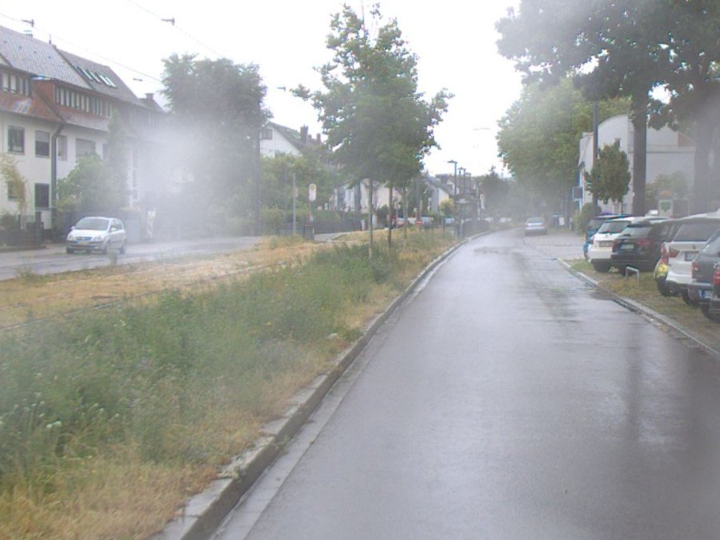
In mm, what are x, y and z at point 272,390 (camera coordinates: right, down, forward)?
(-639, 851, 9741)

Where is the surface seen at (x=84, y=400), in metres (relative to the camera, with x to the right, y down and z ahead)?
(-1.54, 0.70, 7.51)

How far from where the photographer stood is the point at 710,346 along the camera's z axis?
15.7 metres

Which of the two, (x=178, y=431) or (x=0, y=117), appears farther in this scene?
(x=0, y=117)

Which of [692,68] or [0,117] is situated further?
[0,117]

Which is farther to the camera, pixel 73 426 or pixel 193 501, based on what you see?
pixel 73 426

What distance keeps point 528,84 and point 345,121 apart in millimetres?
4679

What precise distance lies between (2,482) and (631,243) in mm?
27846

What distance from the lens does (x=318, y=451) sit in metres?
8.56

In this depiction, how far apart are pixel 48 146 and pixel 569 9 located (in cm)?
5213

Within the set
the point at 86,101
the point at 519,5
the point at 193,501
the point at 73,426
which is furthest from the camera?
the point at 86,101

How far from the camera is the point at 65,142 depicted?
76.4 metres

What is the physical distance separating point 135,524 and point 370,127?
2350 centimetres

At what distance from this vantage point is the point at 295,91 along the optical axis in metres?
28.8

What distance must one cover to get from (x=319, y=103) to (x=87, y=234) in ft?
87.8

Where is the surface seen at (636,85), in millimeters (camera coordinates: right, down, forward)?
(6298, -4018, 28811)

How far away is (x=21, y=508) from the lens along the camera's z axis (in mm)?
7078

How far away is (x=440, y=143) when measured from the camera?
36009mm

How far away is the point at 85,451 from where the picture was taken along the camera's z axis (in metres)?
7.36

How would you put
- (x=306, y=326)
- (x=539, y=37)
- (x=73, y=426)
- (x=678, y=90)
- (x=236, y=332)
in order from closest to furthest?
(x=73, y=426) < (x=236, y=332) < (x=306, y=326) < (x=539, y=37) < (x=678, y=90)

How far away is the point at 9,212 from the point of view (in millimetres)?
67760

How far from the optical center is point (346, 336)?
14661 millimetres

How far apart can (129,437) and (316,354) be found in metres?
4.97
